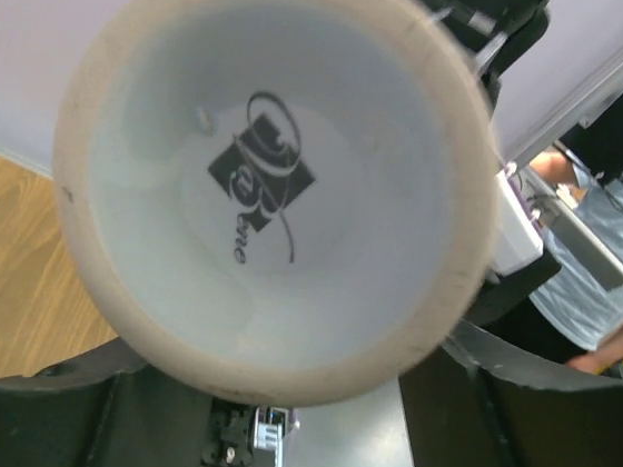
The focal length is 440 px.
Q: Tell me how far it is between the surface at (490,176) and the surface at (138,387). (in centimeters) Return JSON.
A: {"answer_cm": 6.8}
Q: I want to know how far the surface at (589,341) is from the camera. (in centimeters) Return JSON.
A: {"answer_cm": 122.5}
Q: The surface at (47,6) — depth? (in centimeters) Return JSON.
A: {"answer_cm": 55.2}
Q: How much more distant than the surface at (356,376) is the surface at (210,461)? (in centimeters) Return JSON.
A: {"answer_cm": 44.1}
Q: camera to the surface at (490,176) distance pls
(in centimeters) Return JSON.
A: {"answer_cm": 6.2}
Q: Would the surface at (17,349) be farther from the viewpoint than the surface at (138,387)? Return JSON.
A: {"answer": true}
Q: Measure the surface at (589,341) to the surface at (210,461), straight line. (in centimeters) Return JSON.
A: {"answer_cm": 115.9}
